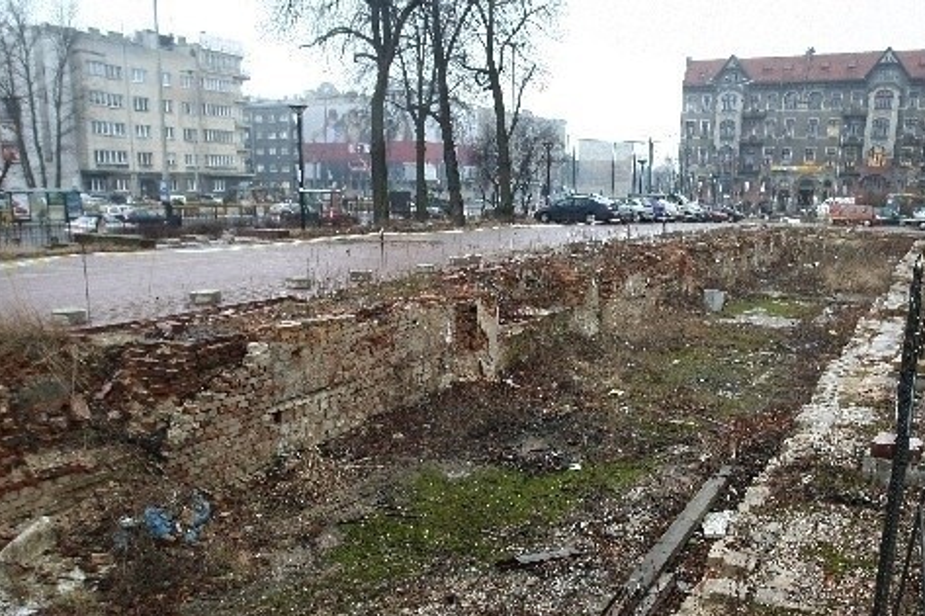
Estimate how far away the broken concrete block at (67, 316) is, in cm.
728.5
